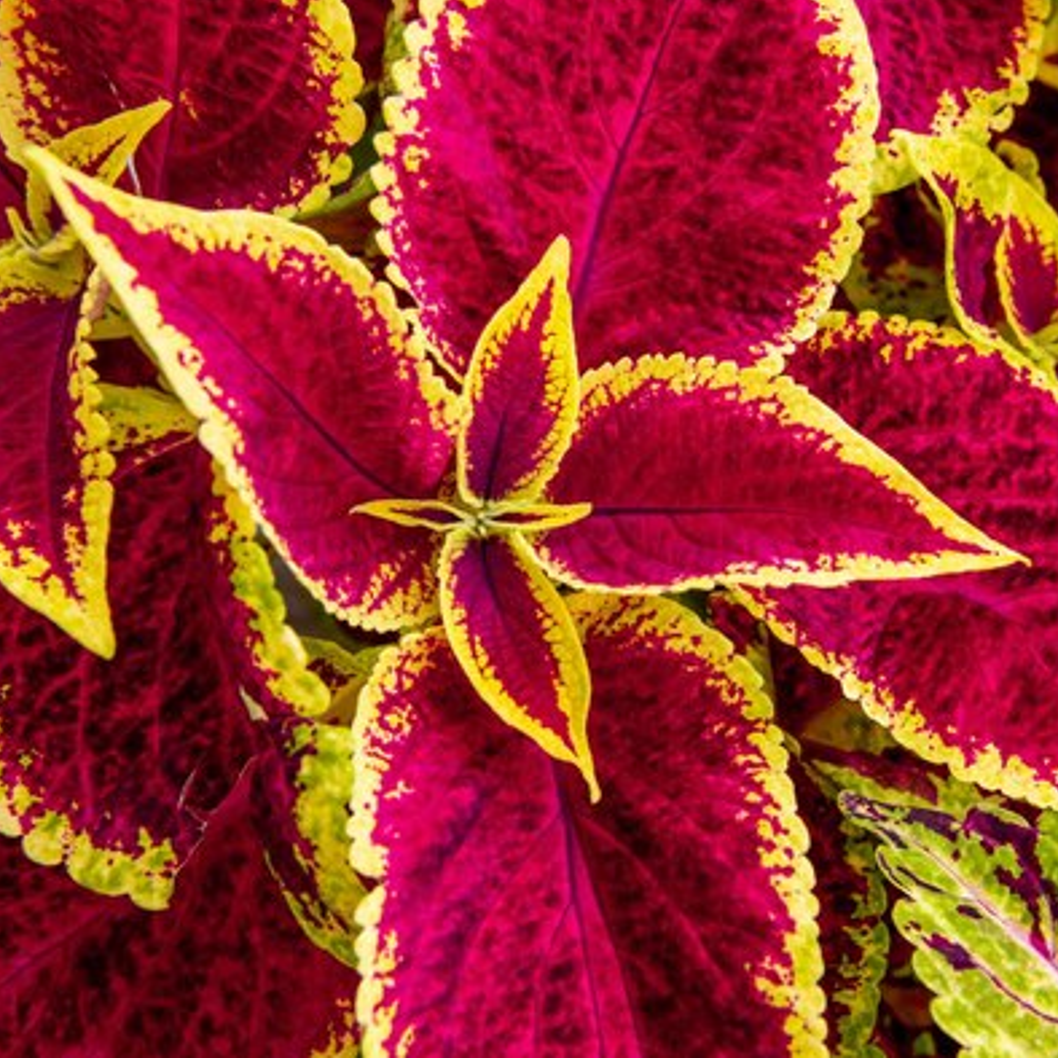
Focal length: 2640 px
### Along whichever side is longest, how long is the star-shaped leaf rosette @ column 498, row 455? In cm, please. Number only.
12.0

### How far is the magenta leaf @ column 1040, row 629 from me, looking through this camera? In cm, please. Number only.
31.8

